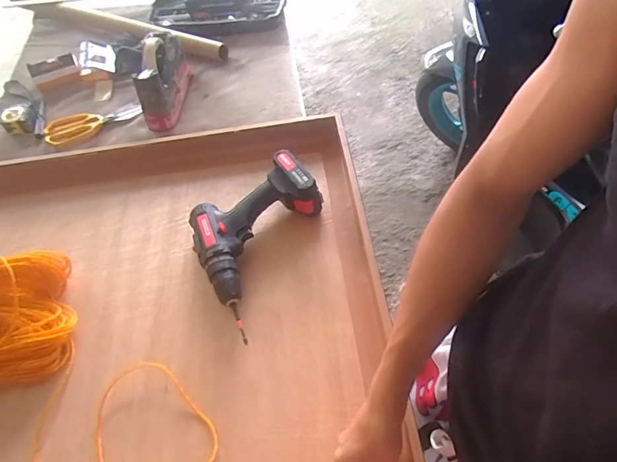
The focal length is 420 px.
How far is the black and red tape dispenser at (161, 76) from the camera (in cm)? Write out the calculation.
Edges: (174, 36), (148, 127)
True span: about 20.2 cm
Span in the image = sqrt((174 - 148)^2 + (127 - 36)^2) = 95 px
Distance = focal length * true span / span in the image = 420 * 20.2 / 95 = 89.3 cm
